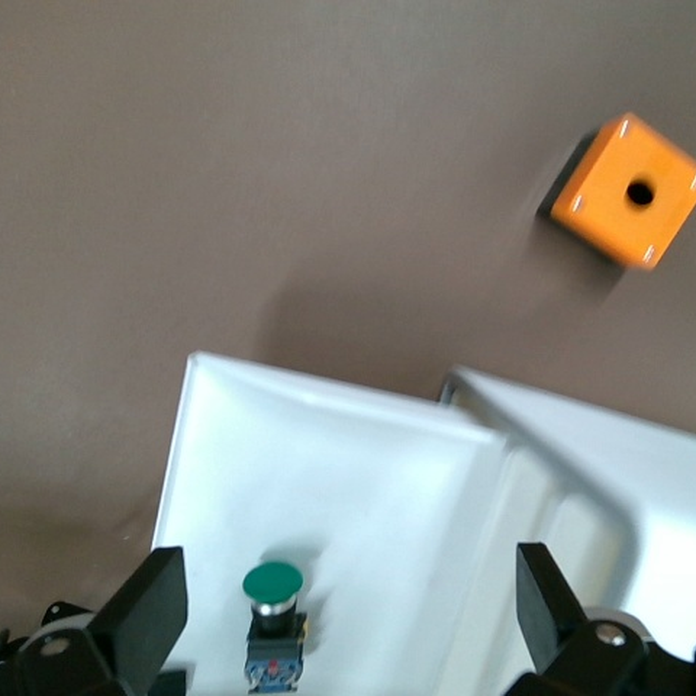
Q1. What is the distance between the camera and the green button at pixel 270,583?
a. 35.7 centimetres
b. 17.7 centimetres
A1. a. 35.7 centimetres

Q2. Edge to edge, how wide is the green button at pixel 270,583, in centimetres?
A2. 2.5 centimetres

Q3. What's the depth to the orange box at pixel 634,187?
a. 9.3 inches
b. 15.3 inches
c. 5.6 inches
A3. b. 15.3 inches

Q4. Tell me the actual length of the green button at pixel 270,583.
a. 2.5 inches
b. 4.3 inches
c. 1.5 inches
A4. c. 1.5 inches

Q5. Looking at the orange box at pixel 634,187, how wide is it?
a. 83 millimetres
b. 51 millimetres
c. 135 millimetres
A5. a. 83 millimetres

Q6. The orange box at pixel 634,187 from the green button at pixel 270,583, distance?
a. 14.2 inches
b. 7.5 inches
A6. a. 14.2 inches

